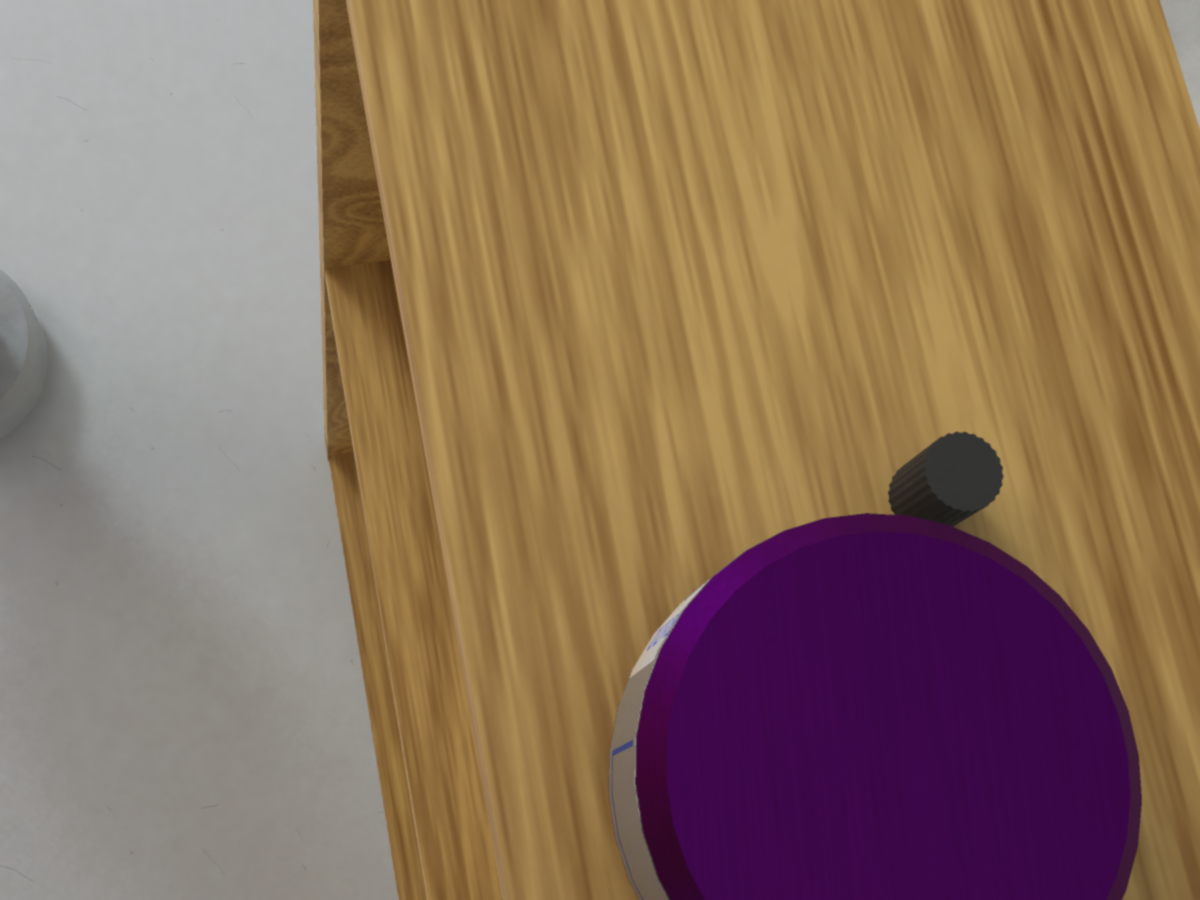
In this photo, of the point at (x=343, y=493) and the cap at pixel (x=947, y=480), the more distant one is the point at (x=343, y=493).
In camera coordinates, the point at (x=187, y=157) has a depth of 84 centimetres.
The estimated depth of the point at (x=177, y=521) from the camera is 79 centimetres.
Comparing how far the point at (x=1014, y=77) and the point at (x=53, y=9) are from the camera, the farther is the point at (x=53, y=9).
